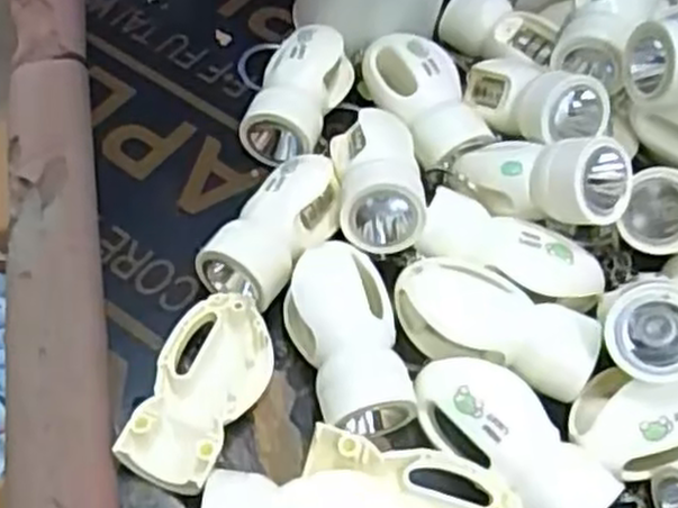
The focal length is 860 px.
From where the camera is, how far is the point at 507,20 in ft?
1.224

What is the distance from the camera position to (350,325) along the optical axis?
11.01 inches

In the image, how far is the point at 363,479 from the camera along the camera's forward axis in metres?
0.265

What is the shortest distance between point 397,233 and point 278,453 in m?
0.086

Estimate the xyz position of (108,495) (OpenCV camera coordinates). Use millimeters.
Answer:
(-69, 72, 254)

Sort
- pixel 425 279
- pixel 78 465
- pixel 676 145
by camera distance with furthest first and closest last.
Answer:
pixel 676 145 → pixel 425 279 → pixel 78 465

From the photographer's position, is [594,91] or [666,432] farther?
[594,91]

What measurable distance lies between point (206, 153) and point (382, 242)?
0.087 meters

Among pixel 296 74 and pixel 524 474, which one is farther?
pixel 296 74

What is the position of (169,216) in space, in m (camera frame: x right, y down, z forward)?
(-0.065, -0.014, 0.322)

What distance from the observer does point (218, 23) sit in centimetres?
38.6

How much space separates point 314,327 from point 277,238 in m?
0.035

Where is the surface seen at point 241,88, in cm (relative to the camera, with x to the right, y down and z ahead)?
(-4.2, -7.2, 36.7)

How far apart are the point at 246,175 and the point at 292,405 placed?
0.099 meters

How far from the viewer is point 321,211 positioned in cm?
31.4

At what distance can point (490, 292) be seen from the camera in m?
0.296

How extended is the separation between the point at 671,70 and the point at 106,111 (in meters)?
0.213

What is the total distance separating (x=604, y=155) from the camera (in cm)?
29.5

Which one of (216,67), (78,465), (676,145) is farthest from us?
(216,67)

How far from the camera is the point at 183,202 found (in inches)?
12.81

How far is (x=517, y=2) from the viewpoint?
1.257 ft

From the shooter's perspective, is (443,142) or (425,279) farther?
(443,142)

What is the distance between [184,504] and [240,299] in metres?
0.069
